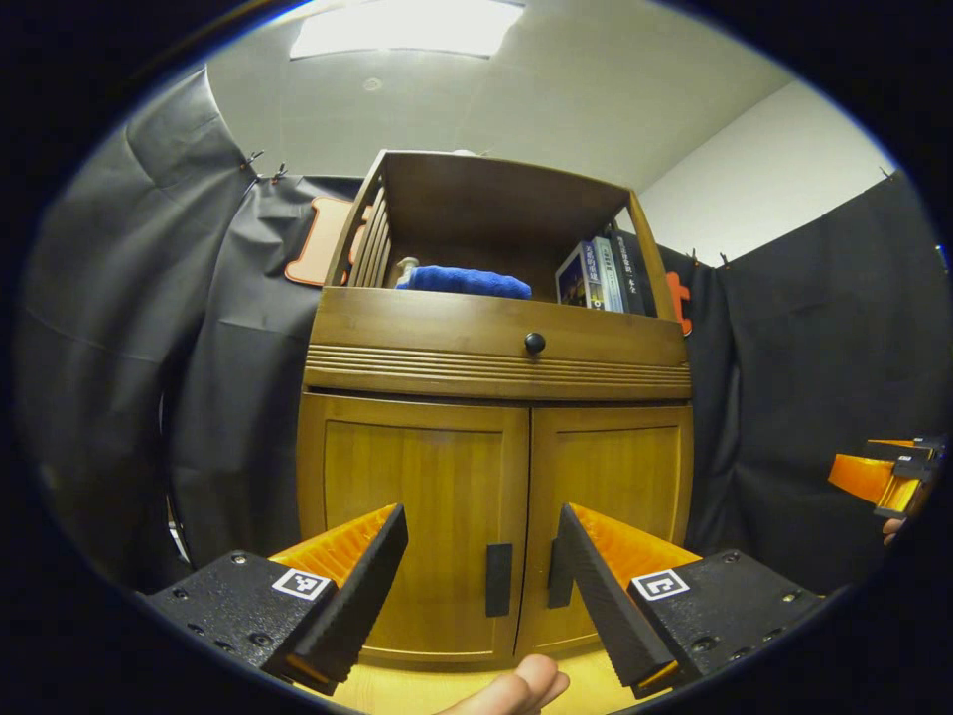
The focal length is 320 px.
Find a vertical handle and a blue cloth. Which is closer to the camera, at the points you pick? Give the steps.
Vertical handle: at (497, 549), depth: about 27.8 cm
Blue cloth: at (440, 279), depth: about 40.3 cm
Compare the depths: 27.8 < 40.3
Answer: vertical handle
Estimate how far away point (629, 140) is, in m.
1.455
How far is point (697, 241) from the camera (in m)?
1.433
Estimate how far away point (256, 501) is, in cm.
49.8
